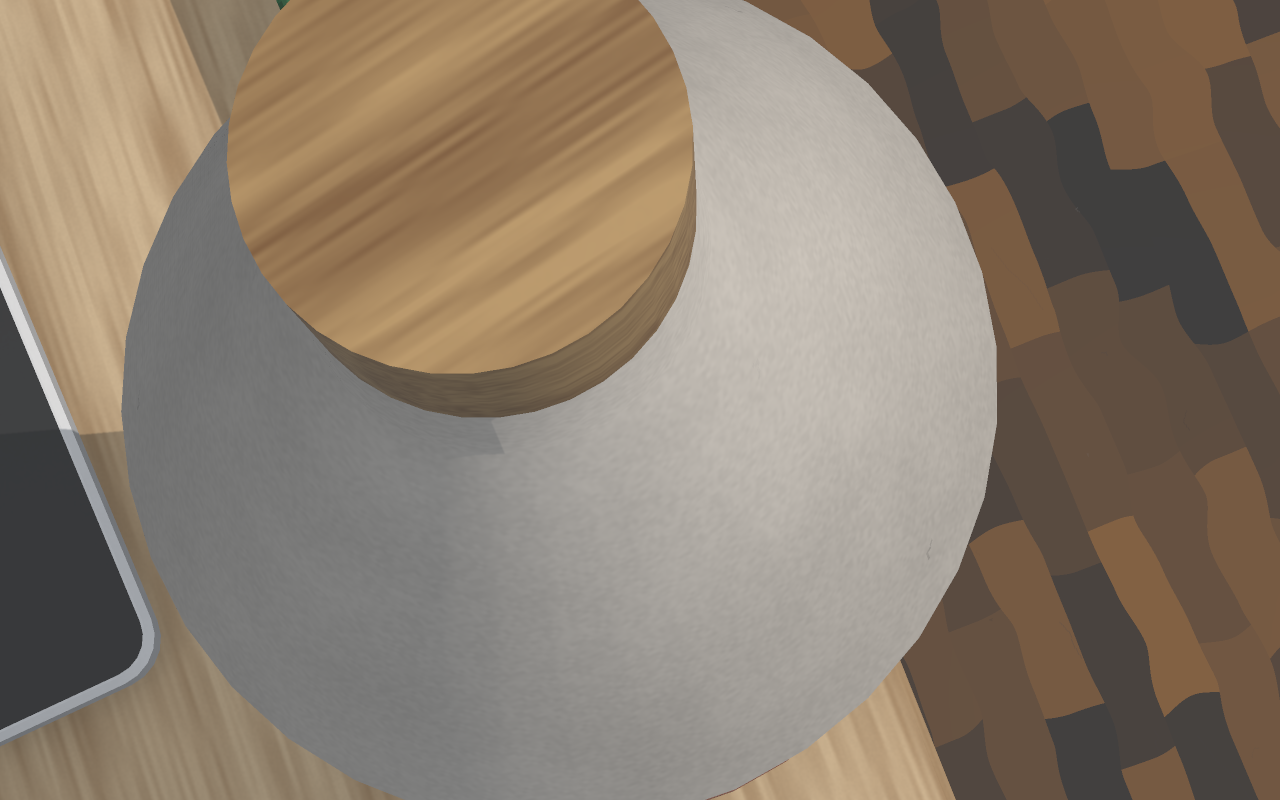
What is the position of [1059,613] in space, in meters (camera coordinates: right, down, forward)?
(0.227, 0.115, 1.153)

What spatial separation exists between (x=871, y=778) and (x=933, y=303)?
0.250m

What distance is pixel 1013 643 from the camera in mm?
1151

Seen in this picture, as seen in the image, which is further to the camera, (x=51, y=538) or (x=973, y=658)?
(x=973, y=658)

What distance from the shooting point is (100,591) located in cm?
43.9

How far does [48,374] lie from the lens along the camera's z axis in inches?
17.68

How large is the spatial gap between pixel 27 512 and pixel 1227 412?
85.4cm

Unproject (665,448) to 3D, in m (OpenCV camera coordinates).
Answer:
(0.002, 0.004, 0.165)

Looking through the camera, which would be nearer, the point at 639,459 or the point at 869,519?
the point at 639,459

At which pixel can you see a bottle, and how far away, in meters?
[557, 394], 0.146 meters

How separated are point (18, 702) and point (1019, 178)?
0.855 metres

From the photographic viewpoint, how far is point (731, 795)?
43.4 cm

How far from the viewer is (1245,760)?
1135 millimetres

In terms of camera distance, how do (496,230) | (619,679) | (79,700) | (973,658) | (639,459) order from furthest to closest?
(973,658) > (79,700) > (619,679) > (639,459) > (496,230)

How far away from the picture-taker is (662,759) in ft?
0.649

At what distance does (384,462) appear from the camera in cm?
16.4

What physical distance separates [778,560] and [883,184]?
3.9 centimetres

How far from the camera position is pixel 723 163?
168mm
